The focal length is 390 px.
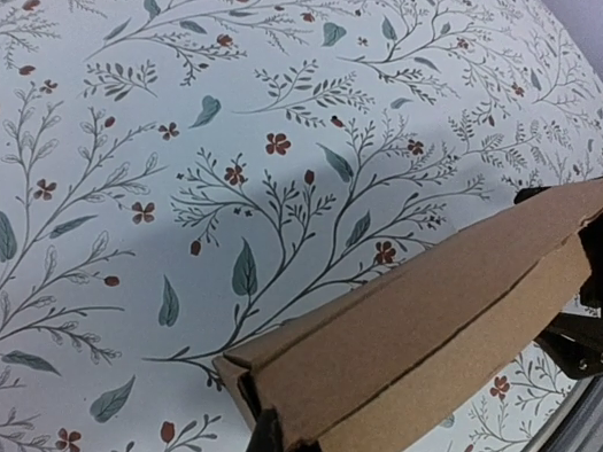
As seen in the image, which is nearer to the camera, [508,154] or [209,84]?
[209,84]

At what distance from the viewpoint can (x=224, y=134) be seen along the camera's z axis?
235 mm

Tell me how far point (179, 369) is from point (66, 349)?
0.062m

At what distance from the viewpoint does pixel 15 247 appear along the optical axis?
0.177 m

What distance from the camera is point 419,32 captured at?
0.327m

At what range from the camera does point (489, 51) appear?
35.7 cm

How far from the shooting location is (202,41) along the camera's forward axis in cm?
25.3

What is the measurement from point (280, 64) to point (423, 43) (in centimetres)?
14.9

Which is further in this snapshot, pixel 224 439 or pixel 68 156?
pixel 68 156

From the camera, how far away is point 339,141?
258mm

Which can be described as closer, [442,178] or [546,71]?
[442,178]

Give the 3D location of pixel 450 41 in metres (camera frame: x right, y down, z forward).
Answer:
(0.149, -0.181, 0.339)

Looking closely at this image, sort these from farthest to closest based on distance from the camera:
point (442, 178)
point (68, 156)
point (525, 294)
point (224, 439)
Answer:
point (442, 178)
point (68, 156)
point (525, 294)
point (224, 439)

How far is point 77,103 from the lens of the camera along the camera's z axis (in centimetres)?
21.3

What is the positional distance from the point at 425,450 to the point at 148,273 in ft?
0.645

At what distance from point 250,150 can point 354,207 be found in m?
0.073

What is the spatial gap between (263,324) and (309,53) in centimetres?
19.9

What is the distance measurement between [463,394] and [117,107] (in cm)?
24.1

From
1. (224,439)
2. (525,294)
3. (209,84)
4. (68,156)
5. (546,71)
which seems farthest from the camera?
(546,71)

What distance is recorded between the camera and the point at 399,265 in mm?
239

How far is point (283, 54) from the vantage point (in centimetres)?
26.9

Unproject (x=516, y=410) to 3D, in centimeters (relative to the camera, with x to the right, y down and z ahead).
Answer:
(15.8, 13.4, 23.6)

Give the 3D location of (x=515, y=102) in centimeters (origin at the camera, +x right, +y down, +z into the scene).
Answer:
(21.4, -12.2, 33.9)
